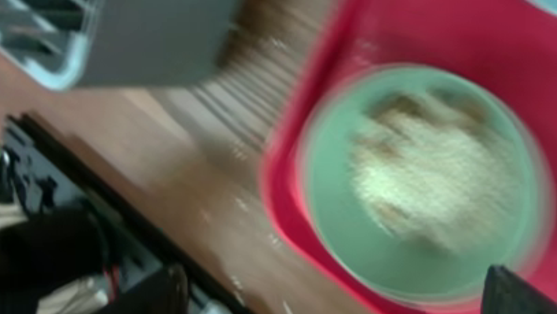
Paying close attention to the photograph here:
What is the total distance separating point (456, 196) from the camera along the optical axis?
23.7cm

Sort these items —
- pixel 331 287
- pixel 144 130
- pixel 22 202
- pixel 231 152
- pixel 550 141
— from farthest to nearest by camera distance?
pixel 22 202 > pixel 144 130 > pixel 231 152 > pixel 331 287 > pixel 550 141

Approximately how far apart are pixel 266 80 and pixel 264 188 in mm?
73

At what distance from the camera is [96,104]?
0.401 m

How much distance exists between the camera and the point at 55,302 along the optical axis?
0.338 metres

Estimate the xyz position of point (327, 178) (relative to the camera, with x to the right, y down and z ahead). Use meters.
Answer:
(0.030, 0.013, 0.263)

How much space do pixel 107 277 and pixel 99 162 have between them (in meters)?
0.101

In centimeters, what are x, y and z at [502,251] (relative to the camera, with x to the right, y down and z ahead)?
(11.7, 5.0, 22.3)

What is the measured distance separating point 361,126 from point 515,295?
0.603 ft

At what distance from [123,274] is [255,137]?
161mm

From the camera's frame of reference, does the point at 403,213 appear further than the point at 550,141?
Yes

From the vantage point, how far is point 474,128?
224 millimetres

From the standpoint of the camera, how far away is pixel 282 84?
29.7 cm

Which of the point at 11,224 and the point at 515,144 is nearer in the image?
the point at 515,144

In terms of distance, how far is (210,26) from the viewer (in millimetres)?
296

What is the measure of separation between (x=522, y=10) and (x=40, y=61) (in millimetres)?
266

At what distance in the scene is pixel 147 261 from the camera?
1.200 ft

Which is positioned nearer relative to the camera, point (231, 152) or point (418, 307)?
point (418, 307)

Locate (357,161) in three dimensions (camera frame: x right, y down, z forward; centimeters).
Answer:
(4.8, 0.2, 26.4)

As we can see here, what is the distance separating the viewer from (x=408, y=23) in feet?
0.797

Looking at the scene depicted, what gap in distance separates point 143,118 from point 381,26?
0.213m

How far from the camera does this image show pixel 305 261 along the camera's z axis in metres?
0.316

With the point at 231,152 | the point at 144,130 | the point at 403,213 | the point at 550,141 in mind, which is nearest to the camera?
the point at 550,141
